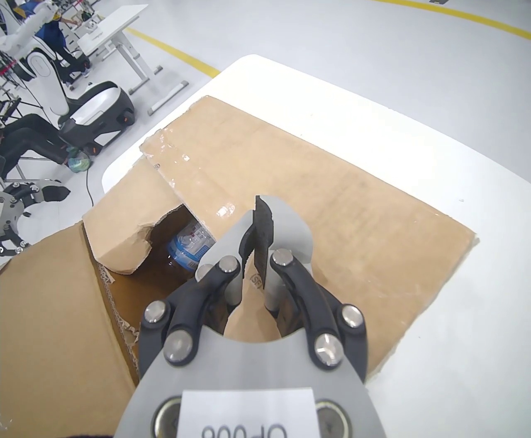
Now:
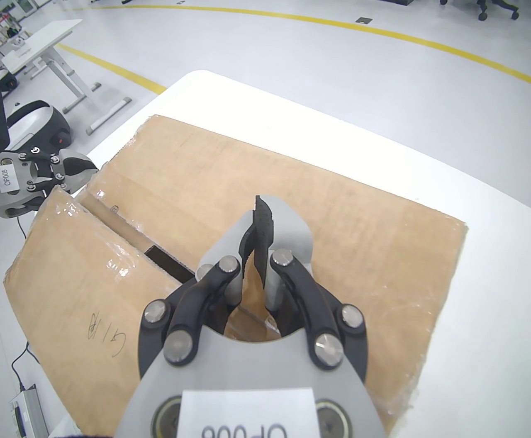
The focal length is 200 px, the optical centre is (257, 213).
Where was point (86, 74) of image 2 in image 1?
[150, 57]
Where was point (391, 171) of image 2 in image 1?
[434, 170]
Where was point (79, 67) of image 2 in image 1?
[144, 51]
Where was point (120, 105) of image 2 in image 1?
[178, 88]
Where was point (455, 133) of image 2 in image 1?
out of view
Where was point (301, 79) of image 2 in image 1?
[358, 65]
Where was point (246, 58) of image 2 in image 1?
[301, 41]
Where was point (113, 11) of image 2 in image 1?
out of view
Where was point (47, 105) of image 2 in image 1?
[115, 86]
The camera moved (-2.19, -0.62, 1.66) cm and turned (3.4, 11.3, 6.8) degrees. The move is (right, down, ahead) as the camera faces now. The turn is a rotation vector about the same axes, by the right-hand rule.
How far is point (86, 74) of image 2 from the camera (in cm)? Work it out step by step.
In image 1: (150, 57)
Lens distortion: too large to triangulate
Estimated depth ~ 216.8 cm
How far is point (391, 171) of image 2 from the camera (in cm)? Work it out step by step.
In image 1: (434, 170)
Lens distortion: too large to triangulate
Estimated depth ~ 31.1 cm
